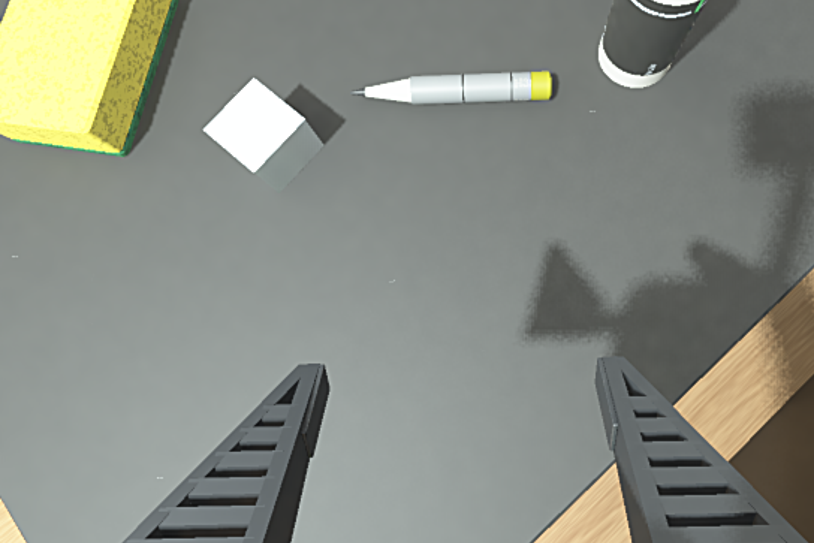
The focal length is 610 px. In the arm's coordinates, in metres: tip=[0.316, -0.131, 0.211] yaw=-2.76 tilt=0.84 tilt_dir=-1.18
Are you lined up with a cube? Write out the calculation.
Cube: at (265, 135)
Where the gripper would land if lowered vertically: (480, 374)
Offset right in the image: about -0.111 m
Offset up in the image: about 0.124 m
Image right, in the arm's axes = (cos(yaw), sin(yaw)) = (cos(-2.76), sin(-2.76)) = (-0.928, -0.372)
Image up, in the arm's axes = (-sin(yaw), cos(yaw)) = (0.372, -0.928)
Move = offset right * image right + offset up * image up = -0.111 * (-0.928, -0.372) + 0.124 * (0.372, -0.928) = (0.149, -0.074) m
Goal = tip + move = (0.316, -0.131) + (0.149, -0.074) = (0.465, -0.205) m
Distance to move = sqrt(0.149^2 + (-0.074)^2) = 0.166 m
Lined up (within 0.02 m)? 0.166 >= 0.02, so no
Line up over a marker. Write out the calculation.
Marker: at (464, 89)
Where the gripper would land if lowered vertically: (480, 374)
Offset right in the image: about -0.005 m
Offset up in the image: about 0.158 m
Image right, in the arm's axes = (cos(yaw), sin(yaw)) = (cos(-2.76), sin(-2.76)) = (-0.928, -0.372)
Image up, in the arm's axes = (-sin(yaw), cos(yaw)) = (0.372, -0.928)
Move = offset right * image right + offset up * image up = -0.005 * (-0.928, -0.372) + 0.158 * (0.372, -0.928) = (0.063, -0.145) m
Goal = tip + move = (0.316, -0.131) + (0.063, -0.145) = (0.379, -0.276) m
Distance to move = sqrt(0.063^2 + (-0.145)^2) = 0.158 m
Lined up before the move (within 0.02 m)? 0.158 >= 0.02, so no
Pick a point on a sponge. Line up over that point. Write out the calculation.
Sponge: at (81, 50)
Where the gripper would land if lowered vertically: (480, 374)
Offset right in the image: about -0.217 m
Offset up in the image: about 0.179 m
Image right, in the arm's axes = (cos(yaw), sin(yaw)) = (cos(-2.76), sin(-2.76)) = (-0.928, -0.372)
Image up, in the arm's axes = (-sin(yaw), cos(yaw)) = (0.372, -0.928)
Move = offset right * image right + offset up * image up = -0.217 * (-0.928, -0.372) + 0.179 * (0.372, -0.928) = (0.268, -0.085) m
Goal = tip + move = (0.316, -0.131) + (0.268, -0.085) = (0.584, -0.216) m
Distance to move = sqrt(0.268^2 + (-0.085)^2) = 0.281 m
Lined up before the move (within 0.02 m)? 0.281 >= 0.02, so no
